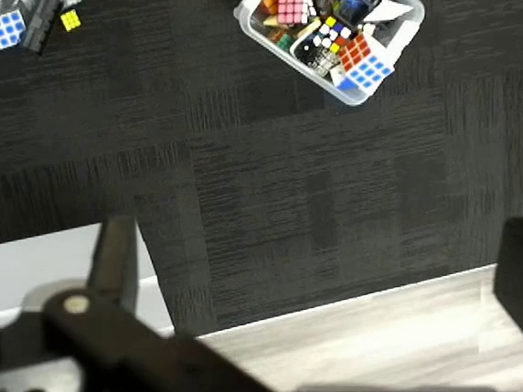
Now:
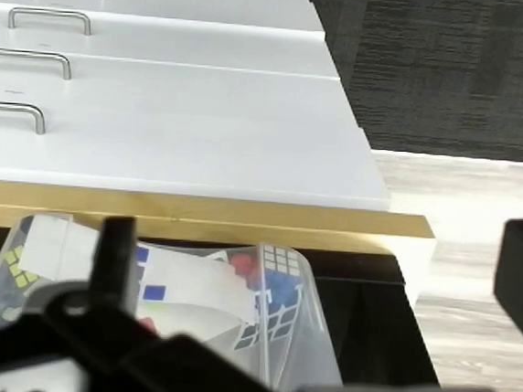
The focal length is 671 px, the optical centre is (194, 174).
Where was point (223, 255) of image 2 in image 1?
out of view
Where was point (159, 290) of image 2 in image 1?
out of view
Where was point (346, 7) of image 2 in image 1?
[183, 216]
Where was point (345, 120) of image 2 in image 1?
hidden
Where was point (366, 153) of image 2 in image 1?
out of view
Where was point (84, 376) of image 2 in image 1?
on the gripper
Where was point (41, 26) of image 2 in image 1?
out of view
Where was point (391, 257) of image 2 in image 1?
out of view
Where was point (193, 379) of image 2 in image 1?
on the gripper
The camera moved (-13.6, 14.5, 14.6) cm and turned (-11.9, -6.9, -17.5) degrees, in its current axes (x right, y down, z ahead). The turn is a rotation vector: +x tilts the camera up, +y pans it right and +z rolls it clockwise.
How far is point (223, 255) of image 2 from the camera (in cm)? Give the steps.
Same point in image 1: out of view, so can't triangulate
Depth by eye ≈ 53.1 cm
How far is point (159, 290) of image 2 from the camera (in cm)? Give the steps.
Same point in image 1: out of view, so can't triangulate
Depth by eye ≈ 48.9 cm
